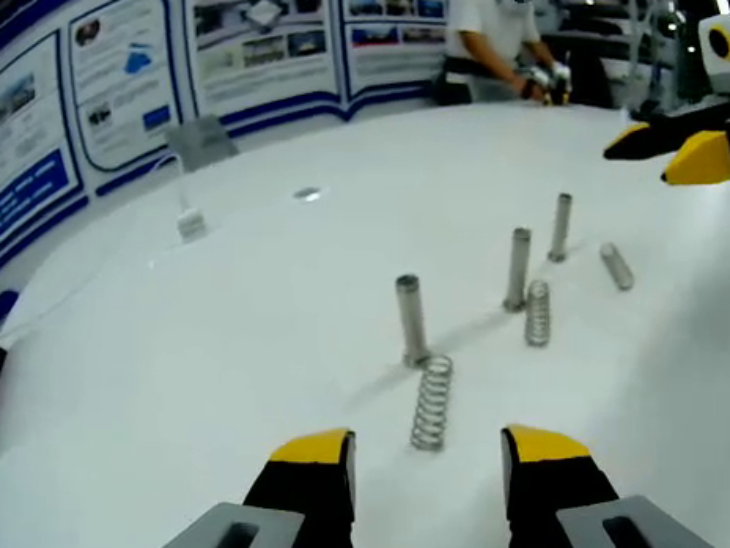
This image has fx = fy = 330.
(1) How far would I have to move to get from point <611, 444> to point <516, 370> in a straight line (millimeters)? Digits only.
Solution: 71
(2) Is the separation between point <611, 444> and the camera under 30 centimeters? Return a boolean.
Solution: True
